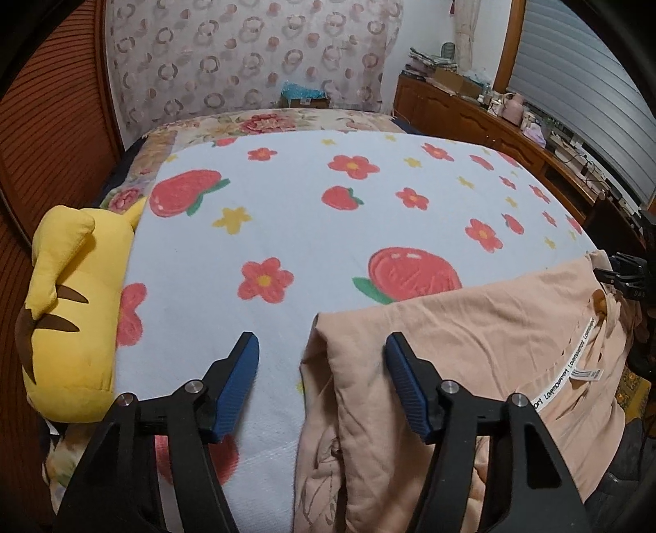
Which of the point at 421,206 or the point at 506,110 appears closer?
the point at 421,206

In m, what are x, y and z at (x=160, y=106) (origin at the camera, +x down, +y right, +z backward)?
(-1.246, -1.184, -1.267)

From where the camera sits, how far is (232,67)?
4.123 feet

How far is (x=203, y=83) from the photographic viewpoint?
1.275 m

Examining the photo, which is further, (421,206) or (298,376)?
(421,206)

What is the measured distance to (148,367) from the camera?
4.24 inches

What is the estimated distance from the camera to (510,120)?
1070 millimetres

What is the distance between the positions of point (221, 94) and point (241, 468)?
204.7 centimetres

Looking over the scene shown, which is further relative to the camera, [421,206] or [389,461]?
[421,206]

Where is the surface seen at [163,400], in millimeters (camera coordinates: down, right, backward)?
(42, -53, -66)

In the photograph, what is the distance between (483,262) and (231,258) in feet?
0.635

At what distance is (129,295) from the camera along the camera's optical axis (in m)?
0.132

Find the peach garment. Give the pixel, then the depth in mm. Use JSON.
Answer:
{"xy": [472, 340], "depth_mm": 124}

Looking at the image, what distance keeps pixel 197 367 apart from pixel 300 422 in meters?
0.059

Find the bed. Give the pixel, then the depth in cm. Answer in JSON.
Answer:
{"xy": [312, 230], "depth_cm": 17.8}

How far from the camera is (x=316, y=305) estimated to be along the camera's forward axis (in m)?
0.141

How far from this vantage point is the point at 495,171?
311 mm

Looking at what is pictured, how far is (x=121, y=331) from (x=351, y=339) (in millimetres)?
136

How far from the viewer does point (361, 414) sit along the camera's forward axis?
9.1cm
